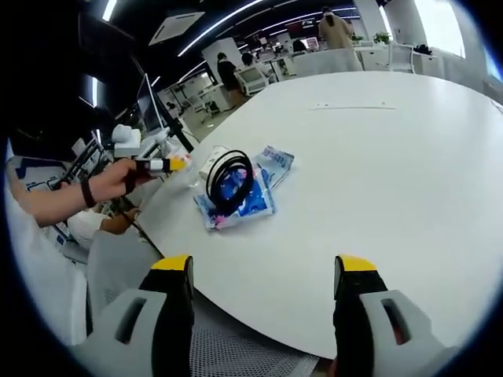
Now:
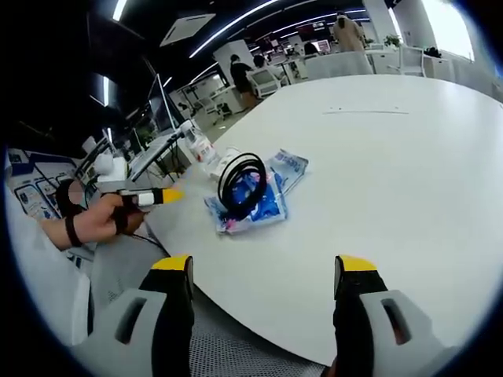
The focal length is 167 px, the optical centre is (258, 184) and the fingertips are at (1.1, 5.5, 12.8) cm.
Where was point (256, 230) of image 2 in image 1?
[244, 225]
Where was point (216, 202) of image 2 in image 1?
[205, 199]
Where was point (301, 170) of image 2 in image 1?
[287, 166]
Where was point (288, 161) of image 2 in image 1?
[274, 157]
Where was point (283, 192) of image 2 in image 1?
[270, 188]
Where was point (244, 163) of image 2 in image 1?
[232, 160]
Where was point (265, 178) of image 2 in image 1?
[252, 174]
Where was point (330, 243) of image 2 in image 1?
[318, 237]
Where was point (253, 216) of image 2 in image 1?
[241, 211]
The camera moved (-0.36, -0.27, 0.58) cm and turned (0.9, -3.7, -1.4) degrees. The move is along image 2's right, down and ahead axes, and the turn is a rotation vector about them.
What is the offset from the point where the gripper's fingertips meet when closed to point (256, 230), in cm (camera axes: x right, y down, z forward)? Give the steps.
Match in image 1: (244, 225)
Lens distortion: small
Corrected for the turn = (244, 225) rotated by (-0.9, 3.7, 1.4) degrees = (254, 227)
Parallax in y = 227 - 230 = -3 px, too small to triangulate
Estimated depth ≈ 26.5 cm
Right of the camera ≈ -0.3 cm
Down from the camera ≈ 7.5 cm
From the fingertips = (right, down, depth) - fingertips = (-0.3, 7.5, 26.5) - (1.1, 5.5, 12.8) = (-1.4, 2.0, 13.7) cm
If I closed now, would that point be between the fingertips? no
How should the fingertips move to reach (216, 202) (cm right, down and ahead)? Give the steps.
Match in image 1: (205, 199)
Lens distortion: small
Corrected for the turn = (205, 199) rotated by (-0.9, 3.7, 1.4) degrees = (216, 200)
Parallax in y = 200 - 202 = -2 px, too small to triangulate
Estimated depth ≈ 33.5 cm
Right of the camera ≈ -8.6 cm
Down from the camera ≈ 3.7 cm
From the fingertips = (right, down, depth) - fingertips = (-8.6, 3.7, 33.5) - (1.1, 5.5, 12.8) = (-9.7, -1.8, 20.7) cm
If I closed now, would that point be between the fingertips? no
